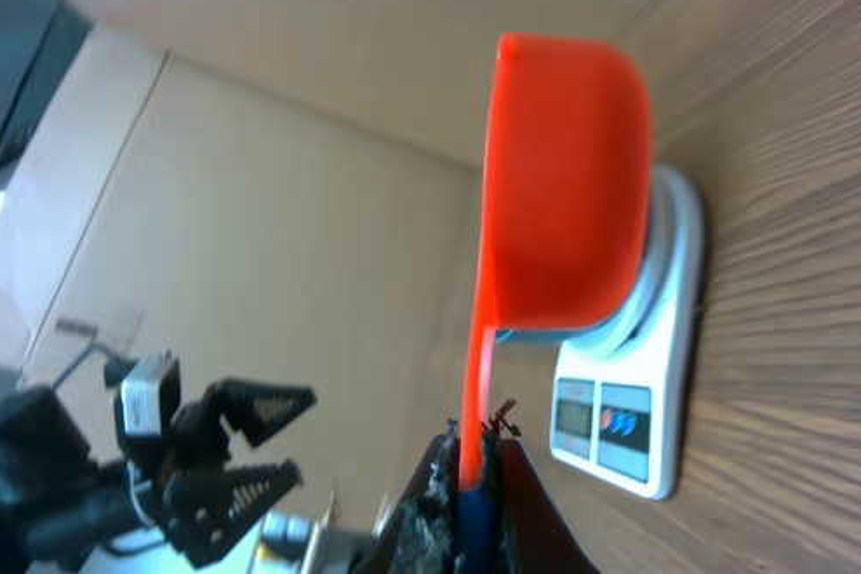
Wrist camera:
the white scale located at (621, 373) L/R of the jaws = right
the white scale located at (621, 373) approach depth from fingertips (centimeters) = 23
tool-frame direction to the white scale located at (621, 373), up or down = down
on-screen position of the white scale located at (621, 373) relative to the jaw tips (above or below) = above
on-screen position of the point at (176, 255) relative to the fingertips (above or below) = above
